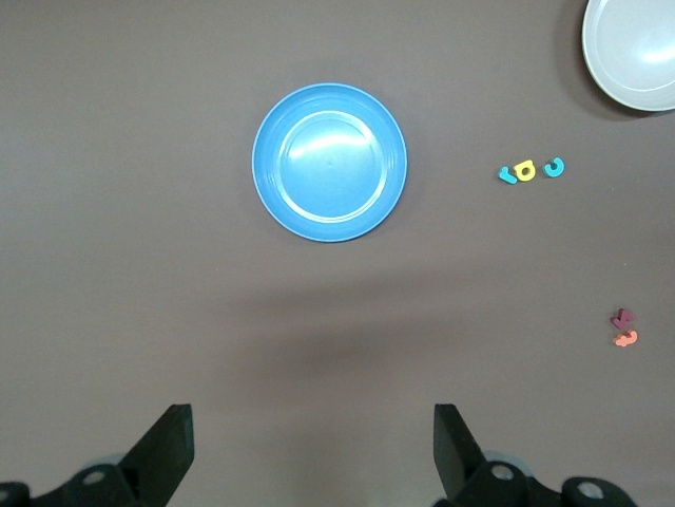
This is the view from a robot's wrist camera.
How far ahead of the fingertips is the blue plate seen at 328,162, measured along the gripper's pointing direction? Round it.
15 inches

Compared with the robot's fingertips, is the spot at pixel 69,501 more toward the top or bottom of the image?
bottom

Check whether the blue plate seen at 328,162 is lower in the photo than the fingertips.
no

